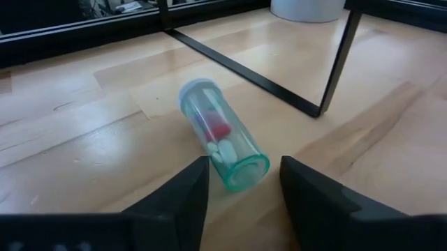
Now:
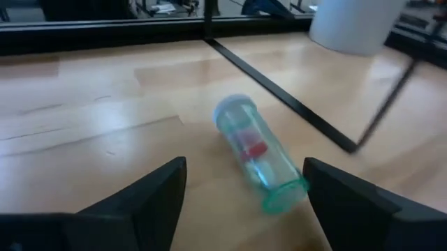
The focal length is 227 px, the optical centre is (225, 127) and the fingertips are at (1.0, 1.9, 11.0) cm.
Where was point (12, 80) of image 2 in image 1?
out of view
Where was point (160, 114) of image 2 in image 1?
[124, 112]
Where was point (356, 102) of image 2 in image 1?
[323, 69]
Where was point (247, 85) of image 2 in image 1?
[211, 70]
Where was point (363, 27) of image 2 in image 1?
out of view
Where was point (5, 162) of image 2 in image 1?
out of view
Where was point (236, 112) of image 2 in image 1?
[198, 97]
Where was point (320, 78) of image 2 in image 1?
[286, 51]
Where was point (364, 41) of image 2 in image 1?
[324, 7]
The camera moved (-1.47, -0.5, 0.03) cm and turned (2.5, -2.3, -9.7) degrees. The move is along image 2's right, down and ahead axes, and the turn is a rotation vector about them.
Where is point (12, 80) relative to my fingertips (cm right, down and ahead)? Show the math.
In image 1: out of view, so can't triangulate
Estimated depth ≈ 16.0 cm
Right of the camera ≈ -15.2 cm
Down from the camera ≈ -3.4 cm
Offset = (right, down, depth) - fingertips = (-15.2, -3.4, 16.0) - (1.0, 1.9, 11.0) = (-16.2, -5.3, 5.0) cm
Would the fingertips close on that exact spot? no
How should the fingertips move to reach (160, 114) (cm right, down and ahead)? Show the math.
In image 1: (124, 112)
Lens distortion: small
Without the rotation = (124, 112) rotated by (-2.5, 2.3, 9.7) degrees = (138, 106)
Parallax in x = 138 - 160 = -22 px
Pixels from centre = 138 - 225 = -87 px
Depth = (focal length * move right - pixels from centre * move ahead) / parallax = (227 * (-1.47) - (-87) * 0.03) / (-22) = (-333.69 - (-2.61)) / (-22) = -331.08 / (-22) = 15.0 cm
Right of the camera = (x - centre x) * depth / focal length = (160 - 225) * 15.0 / 227 = -4.3 cm
Down from the camera = (y - centre y) * depth / focal length = (114 - 127) * 15.0 / 227 = -0.9 cm
Offset = (right, down, depth) - fingertips = (-4.3, -0.9, 15.0) - (1.0, 1.9, 11.0) = (-5.3, -2.8, 4.0) cm
Would the fingertips close on that exact spot? no
